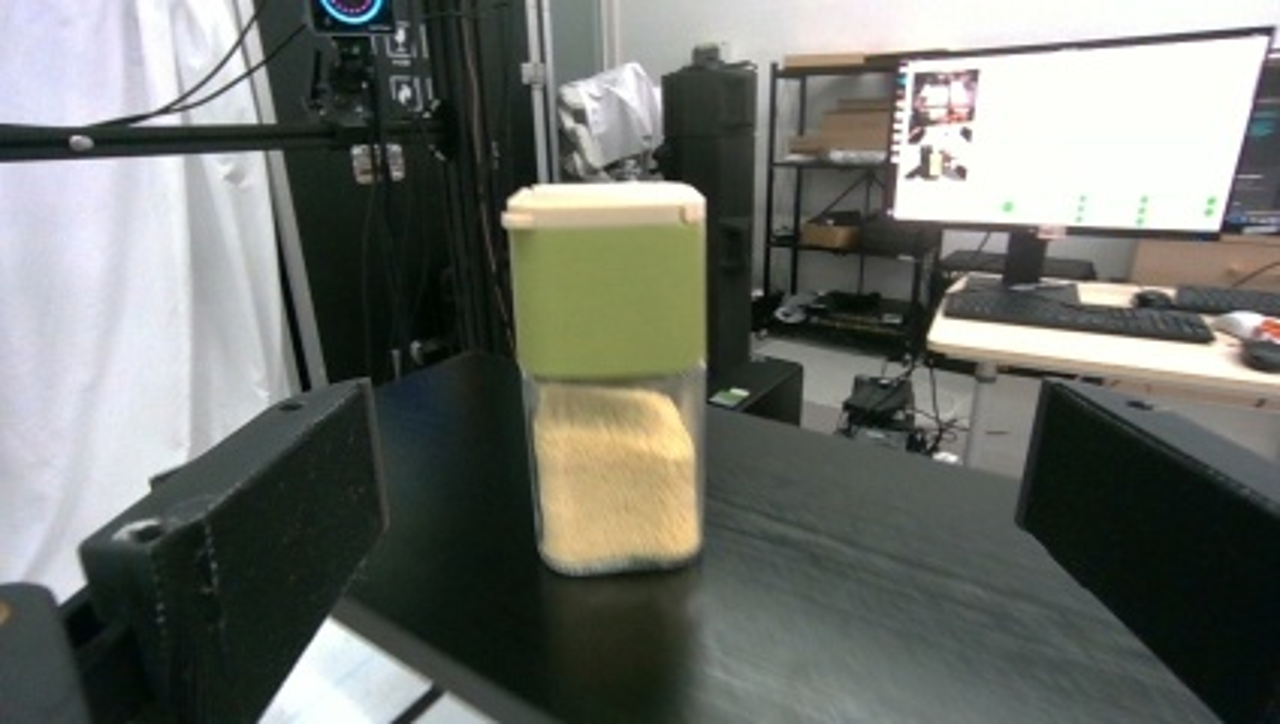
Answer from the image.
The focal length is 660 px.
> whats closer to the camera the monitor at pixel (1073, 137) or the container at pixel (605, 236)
the container
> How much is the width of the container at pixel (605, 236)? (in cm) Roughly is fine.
6 cm
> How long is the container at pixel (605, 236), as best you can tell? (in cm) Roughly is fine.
13 cm
